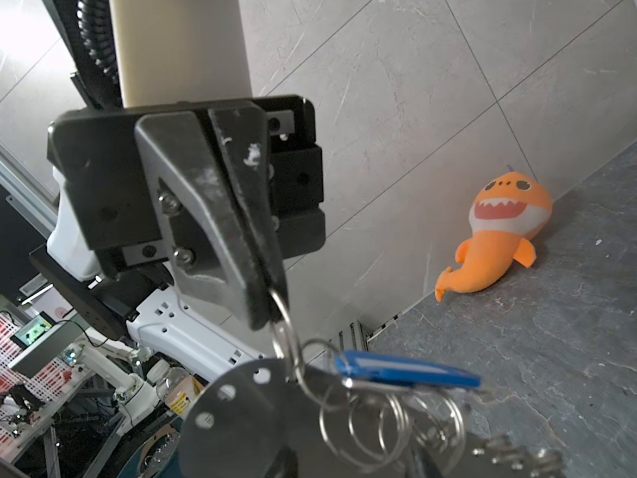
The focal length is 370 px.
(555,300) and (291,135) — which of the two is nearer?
(291,135)

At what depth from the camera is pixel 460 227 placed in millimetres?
707

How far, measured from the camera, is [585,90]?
634 millimetres

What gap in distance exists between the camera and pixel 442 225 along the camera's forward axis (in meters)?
0.707

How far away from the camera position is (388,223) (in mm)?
709

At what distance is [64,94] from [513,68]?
0.766 m

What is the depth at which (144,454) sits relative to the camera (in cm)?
85.0

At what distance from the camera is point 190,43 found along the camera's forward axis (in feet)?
0.473

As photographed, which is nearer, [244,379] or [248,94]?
[244,379]

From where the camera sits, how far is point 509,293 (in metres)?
0.511

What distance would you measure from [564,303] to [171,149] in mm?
480

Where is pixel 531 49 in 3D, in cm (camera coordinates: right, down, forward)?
(37.6, -31.0, 62.0)

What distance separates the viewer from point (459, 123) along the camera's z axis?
656 millimetres

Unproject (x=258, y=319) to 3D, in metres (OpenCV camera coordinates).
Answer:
(-0.016, 0.021, 0.100)

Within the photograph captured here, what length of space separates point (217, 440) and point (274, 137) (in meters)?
0.123

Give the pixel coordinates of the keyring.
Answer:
[405, 370]

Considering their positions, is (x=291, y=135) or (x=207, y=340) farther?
(x=207, y=340)

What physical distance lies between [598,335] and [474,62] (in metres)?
0.469
